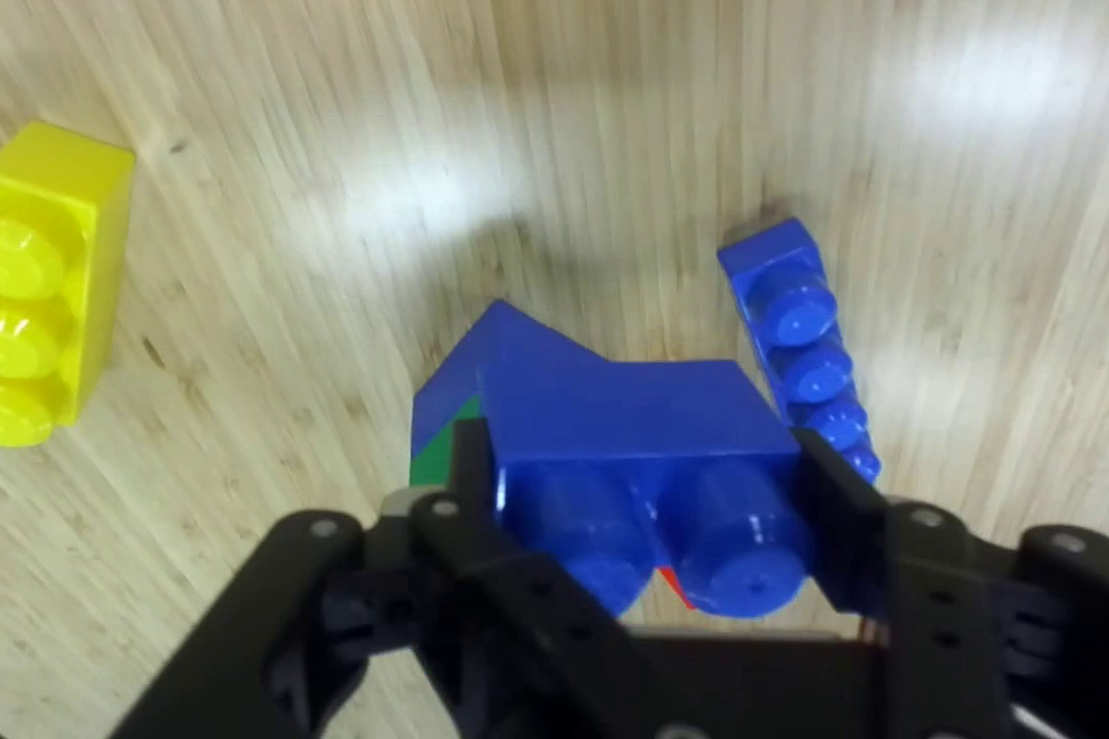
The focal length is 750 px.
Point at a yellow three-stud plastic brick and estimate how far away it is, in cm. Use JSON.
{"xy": [42, 239], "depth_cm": 21.2}
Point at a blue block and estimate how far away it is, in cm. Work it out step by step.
Location: (773, 260)
Edge pixels: (765, 376), (843, 346)
Apparent size = √((843 - 765)² + (376 - 346)²) = 84 px
Real size ≈ 3.1 cm
Depth = focal length · real size / apparent size = 750 · 3.1 / 84 = 27.7 cm
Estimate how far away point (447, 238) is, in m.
0.279
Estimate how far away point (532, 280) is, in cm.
29.3
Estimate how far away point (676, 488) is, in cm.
14.3
